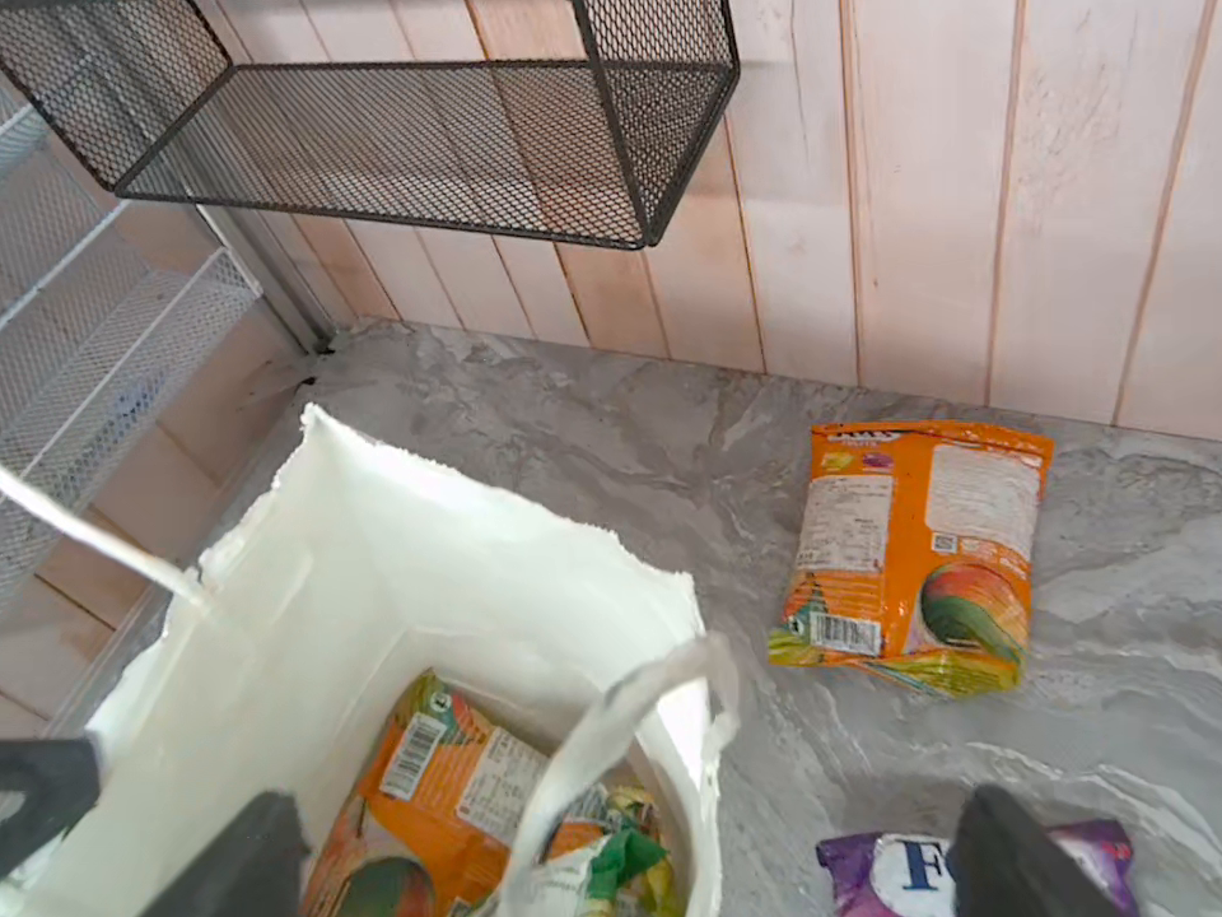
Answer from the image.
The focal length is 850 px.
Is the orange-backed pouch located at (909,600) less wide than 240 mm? Yep.
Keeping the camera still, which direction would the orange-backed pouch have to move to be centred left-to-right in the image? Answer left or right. Left.
